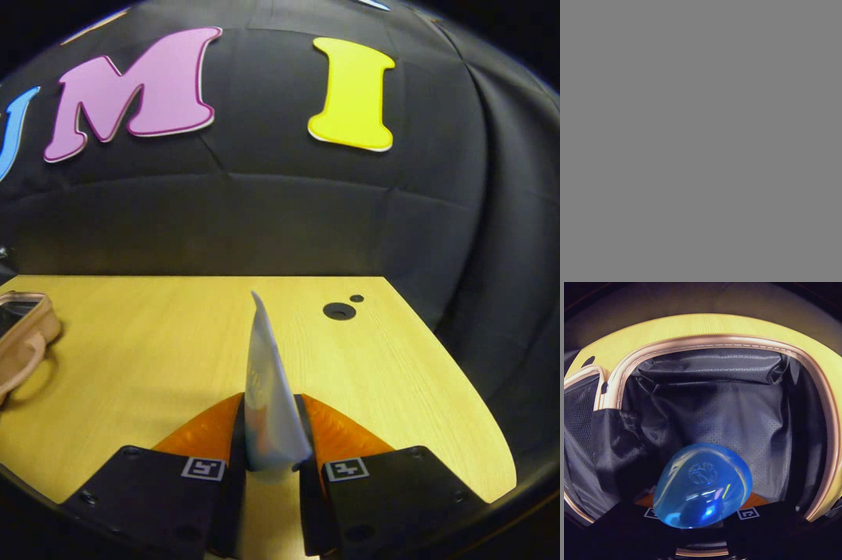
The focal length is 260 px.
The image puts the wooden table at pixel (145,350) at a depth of 11.9 inches.
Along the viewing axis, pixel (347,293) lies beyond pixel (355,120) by 5.1 inches.
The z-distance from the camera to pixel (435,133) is 13.6 inches.
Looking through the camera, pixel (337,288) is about 18.9 inches away.
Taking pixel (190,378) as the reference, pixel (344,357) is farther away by 1.6 inches.
